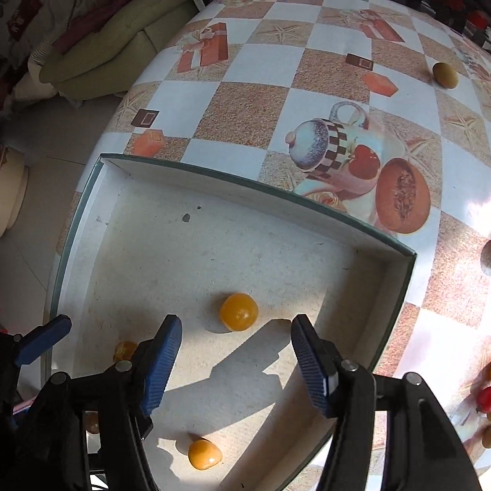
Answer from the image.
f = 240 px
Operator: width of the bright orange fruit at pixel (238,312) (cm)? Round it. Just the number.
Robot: 2
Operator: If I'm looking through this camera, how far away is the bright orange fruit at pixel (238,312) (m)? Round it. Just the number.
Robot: 0.12
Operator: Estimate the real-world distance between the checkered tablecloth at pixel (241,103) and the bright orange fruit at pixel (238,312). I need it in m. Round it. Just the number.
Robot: 0.15
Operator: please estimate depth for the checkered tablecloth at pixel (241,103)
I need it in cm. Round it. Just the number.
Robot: 15
